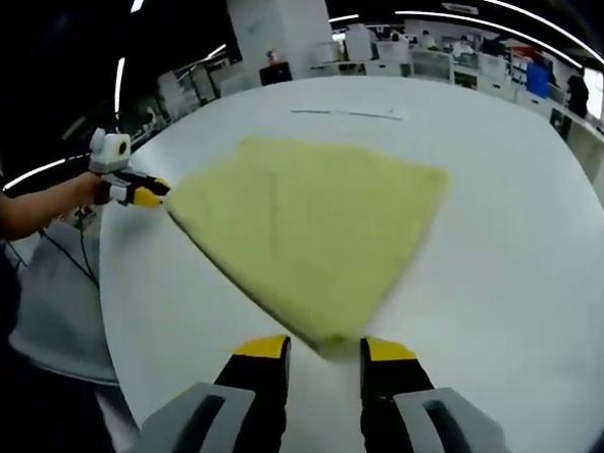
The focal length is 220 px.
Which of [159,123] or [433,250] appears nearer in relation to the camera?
[433,250]

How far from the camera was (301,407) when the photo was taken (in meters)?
0.093

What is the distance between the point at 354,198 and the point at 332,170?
0.061 m

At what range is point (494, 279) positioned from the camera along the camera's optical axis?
0.361 feet

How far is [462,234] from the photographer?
0.478 feet

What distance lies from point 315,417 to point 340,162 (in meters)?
0.253

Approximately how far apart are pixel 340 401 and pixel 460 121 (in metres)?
0.470

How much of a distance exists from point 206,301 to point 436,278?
0.182m

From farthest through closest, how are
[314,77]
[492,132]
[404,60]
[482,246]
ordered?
[314,77] > [404,60] > [492,132] > [482,246]

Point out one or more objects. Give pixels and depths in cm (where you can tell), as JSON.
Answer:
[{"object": "thin pale strip", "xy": [346, 113], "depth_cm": 40.6}, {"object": "garment", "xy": [308, 220], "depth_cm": 19.4}, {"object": "counter", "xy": [512, 241]}]

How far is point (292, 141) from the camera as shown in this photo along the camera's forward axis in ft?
1.116

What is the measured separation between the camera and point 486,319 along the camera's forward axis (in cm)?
9.4

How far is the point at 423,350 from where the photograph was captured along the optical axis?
9.8cm

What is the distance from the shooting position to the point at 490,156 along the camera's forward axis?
21.0cm

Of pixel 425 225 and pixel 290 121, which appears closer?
pixel 425 225

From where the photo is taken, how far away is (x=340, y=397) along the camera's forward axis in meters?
0.093

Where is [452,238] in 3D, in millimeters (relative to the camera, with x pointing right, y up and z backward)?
(123, -8, -146)

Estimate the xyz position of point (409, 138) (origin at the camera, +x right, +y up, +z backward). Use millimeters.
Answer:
(159, 136, -278)
